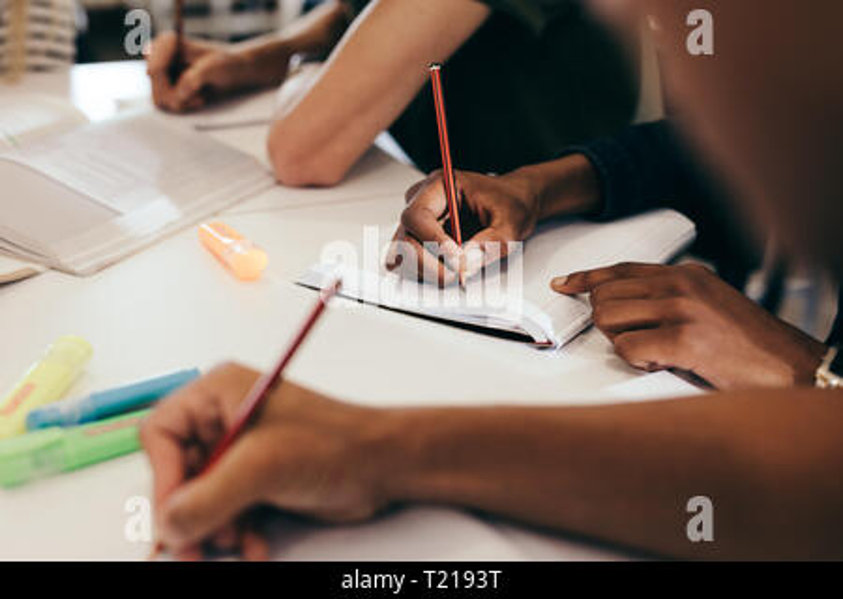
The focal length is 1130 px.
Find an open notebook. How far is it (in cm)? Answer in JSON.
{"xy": [519, 277], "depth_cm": 76.5}
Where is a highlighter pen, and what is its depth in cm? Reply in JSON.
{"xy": [109, 401], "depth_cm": 62.3}
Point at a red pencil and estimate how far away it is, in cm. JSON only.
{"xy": [265, 390], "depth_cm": 55.0}
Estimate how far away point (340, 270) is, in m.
0.796
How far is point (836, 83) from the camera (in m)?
0.515
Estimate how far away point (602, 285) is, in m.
0.734
